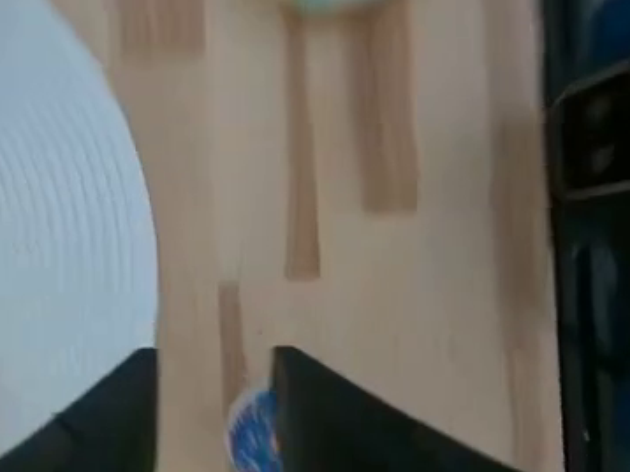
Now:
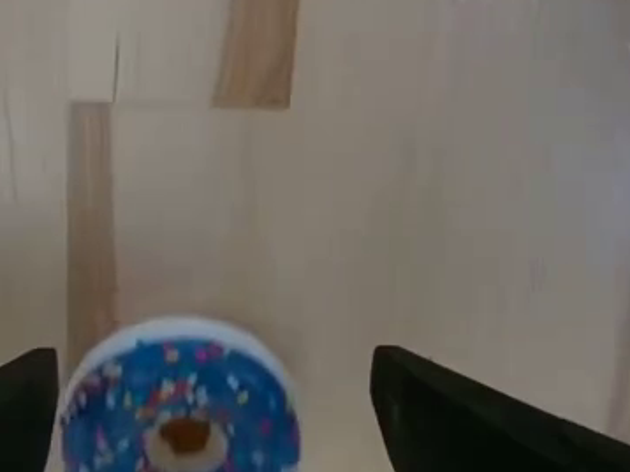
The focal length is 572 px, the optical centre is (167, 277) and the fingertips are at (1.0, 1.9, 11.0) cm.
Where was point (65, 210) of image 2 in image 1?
[219, 330]
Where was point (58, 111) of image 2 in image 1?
[214, 286]
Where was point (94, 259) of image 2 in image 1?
[233, 354]
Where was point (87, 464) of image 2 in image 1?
[244, 451]
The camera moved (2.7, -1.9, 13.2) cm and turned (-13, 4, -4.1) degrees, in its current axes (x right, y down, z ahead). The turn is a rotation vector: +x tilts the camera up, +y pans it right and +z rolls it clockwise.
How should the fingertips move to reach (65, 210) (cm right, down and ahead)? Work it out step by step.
Match in image 1: (219, 330)
Lens distortion: small
With the camera's turn undone = (219, 330) rotated by (13, -4, 4.1) degrees = (180, 202)
Disparity in x = 180 - 65 = 115 px
Pixels from centre = 180 - 167 = 13 px
Depth = (focal length * move right - pixels from centre * move ahead) / disparity = (572 * 2.7 - 13 * 13.2) / 115 = (1544.4 - 171.6) / 115 = 1372.8 / 115 = 11.9 cm
Right of the camera = (x - centre x) * depth / focal length = (65 - 167) * 11.9 / 572 = -2.1 cm
Down from the camera = (y - centre y) * depth / focal length = (210 - 277) * 11.9 / 572 = -1.4 cm
Offset = (right, down, depth) - fingertips = (-2.1, -1.4, 11.9) - (1.0, 1.9, 11.0) = (-3.1, -3.3, 0.9) cm
Would the fingertips close on that exact spot? no
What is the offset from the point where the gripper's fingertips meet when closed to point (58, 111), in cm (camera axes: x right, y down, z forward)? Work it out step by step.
Match in image 1: (214, 286)
Lens distortion: small
With the camera's turn undone = (214, 286) rotated by (13, -4, 4.1) degrees = (178, 157)
Disparity in x = 178 - 58 = 120 px
Pixels from centre = 178 - 167 = 11 px
Depth = (focal length * move right - pixels from centre * move ahead) / disparity = (572 * 2.7 - 11 * 13.2) / 120 = (1544.4 - 145.2) / 120 = 1399.2 / 120 = 11.7 cm
Right of the camera = (x - centre x) * depth / focal length = (58 - 167) * 11.7 / 572 = -2.2 cm
Down from the camera = (y - centre y) * depth / focal length = (111 - 277) * 11.7 / 572 = -3.4 cm
Offset = (right, down, depth) - fingertips = (-2.2, -3.4, 11.7) - (1.0, 1.9, 11.0) = (-3.2, -5.3, 0.7) cm
Would the fingertips close on that exact spot? no
